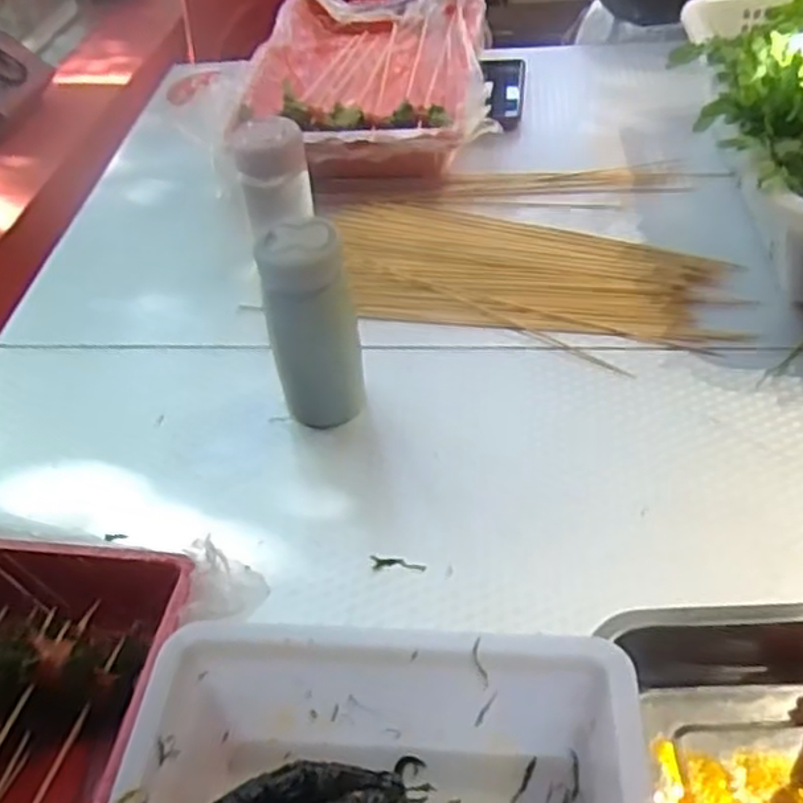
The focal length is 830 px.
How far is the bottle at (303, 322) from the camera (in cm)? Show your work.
Edge pixels: (288, 220), (332, 428)
True size ≈ 16.3 cm
Size in pixels = √((332 - 288)² + (428 - 220)²) = 213 px
Distance from the camera = focal length × true size / size in pixels = 830 × 16.3 / 213 = 63.5 cm
